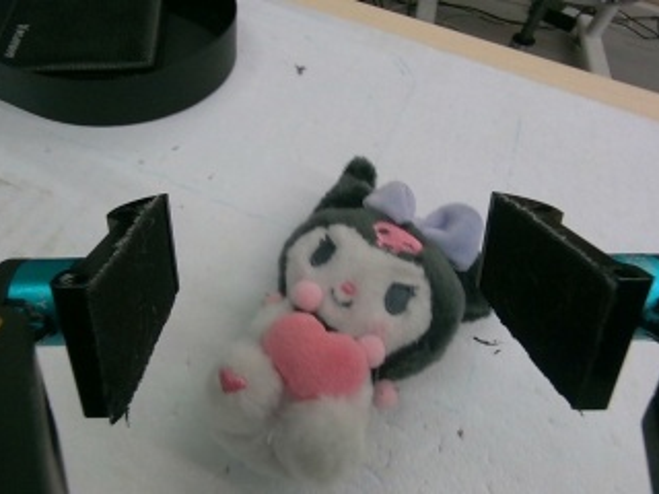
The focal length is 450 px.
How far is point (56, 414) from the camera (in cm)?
15.9
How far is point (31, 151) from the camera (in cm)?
23.3
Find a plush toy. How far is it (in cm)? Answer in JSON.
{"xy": [373, 303], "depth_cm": 14.4}
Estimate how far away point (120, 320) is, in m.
0.083
